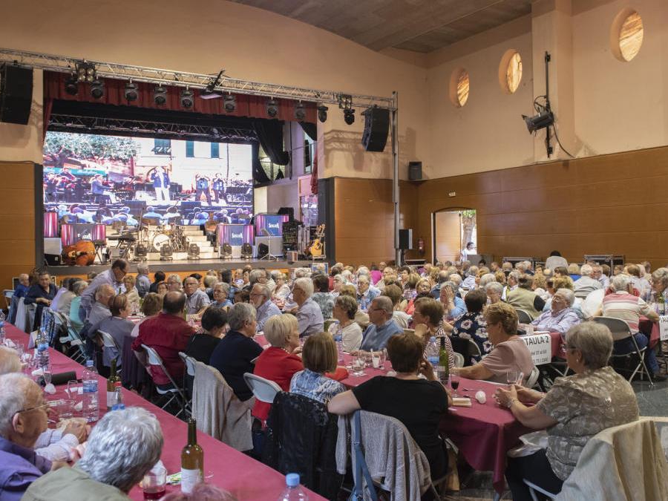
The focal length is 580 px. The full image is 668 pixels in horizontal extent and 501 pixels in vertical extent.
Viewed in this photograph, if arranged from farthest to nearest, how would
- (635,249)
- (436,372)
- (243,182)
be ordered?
(243,182) > (635,249) > (436,372)

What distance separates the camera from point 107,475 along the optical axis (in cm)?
149

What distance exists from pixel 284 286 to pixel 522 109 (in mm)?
9922

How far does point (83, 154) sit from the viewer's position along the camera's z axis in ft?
56.5

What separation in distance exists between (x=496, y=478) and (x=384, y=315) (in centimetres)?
187

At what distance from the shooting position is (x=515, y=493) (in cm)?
306

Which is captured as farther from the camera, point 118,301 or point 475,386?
point 118,301

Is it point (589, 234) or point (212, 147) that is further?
point (212, 147)

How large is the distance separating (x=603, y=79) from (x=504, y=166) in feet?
10.4

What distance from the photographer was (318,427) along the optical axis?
8.88ft

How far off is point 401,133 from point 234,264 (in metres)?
6.76

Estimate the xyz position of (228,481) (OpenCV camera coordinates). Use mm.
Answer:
(-385, 845, 2098)

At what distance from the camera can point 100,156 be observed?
17.5 m

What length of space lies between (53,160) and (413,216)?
441 inches

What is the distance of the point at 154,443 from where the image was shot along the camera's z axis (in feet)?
5.12

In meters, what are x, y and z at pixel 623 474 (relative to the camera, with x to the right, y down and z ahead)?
(1.19, 0.92, 2.48)

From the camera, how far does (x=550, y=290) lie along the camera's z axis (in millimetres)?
8157

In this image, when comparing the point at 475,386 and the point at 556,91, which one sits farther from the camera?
the point at 556,91

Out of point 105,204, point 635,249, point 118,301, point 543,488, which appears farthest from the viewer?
point 105,204

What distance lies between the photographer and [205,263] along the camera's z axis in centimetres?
1561

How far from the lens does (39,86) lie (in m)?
12.9

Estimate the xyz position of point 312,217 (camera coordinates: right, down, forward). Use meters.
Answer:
(-0.76, -1.14, 19.76)

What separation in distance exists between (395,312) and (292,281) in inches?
158
